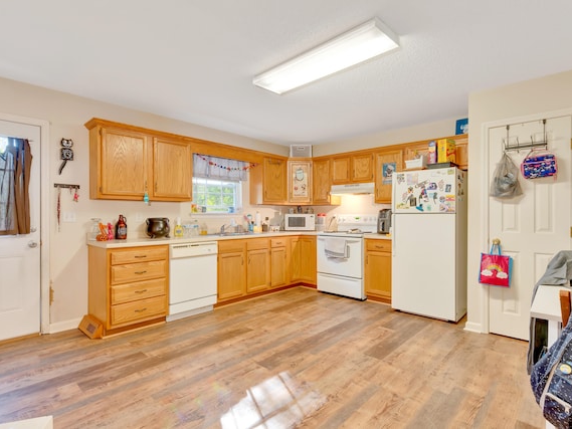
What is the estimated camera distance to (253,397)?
6.78 ft

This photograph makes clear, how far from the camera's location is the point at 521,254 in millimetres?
2983

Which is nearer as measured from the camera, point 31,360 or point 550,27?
point 550,27

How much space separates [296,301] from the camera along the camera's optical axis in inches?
169

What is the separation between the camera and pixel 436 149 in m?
3.69

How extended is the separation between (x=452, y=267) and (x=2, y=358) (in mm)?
4334

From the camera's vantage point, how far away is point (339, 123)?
4.35m

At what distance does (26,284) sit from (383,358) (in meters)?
3.45

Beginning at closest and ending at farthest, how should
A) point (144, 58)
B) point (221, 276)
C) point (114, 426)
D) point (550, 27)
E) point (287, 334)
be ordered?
1. point (114, 426)
2. point (550, 27)
3. point (144, 58)
4. point (287, 334)
5. point (221, 276)

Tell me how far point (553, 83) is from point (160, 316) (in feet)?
14.8

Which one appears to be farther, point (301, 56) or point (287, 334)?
point (287, 334)

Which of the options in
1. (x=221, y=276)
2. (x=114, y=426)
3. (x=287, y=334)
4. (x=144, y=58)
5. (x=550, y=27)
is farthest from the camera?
(x=221, y=276)

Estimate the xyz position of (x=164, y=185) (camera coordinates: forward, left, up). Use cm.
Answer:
(382, 149, 36)

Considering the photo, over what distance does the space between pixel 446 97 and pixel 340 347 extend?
285 centimetres

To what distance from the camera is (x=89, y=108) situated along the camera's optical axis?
3460 millimetres

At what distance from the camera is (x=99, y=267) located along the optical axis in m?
3.21

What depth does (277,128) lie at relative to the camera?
4.61 meters

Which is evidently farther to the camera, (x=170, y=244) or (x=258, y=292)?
(x=258, y=292)

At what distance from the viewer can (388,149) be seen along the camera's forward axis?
452cm

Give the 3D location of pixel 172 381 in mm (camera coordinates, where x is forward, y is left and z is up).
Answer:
(2268, 825, -1212)

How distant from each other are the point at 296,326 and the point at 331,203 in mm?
2450

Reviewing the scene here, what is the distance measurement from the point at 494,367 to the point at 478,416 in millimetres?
761

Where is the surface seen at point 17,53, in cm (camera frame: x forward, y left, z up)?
(250, 215, 129)
